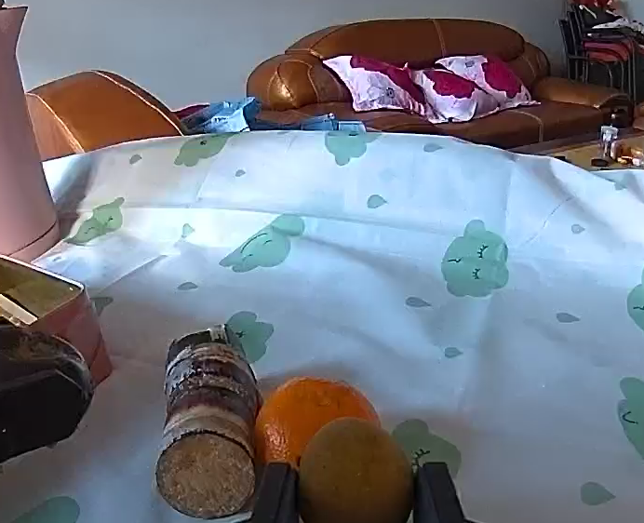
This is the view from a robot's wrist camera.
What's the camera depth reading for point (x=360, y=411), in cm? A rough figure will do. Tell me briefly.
Its depth is about 20 centimetres.
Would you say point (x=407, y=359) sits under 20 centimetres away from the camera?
no
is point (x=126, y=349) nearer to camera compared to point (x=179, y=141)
yes
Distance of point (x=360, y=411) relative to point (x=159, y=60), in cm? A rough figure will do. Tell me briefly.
Roughly 264 centimetres.
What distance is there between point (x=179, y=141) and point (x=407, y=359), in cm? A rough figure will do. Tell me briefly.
32 centimetres or so.
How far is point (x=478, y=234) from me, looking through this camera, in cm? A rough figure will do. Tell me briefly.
Roughly 37 centimetres from the viewpoint.
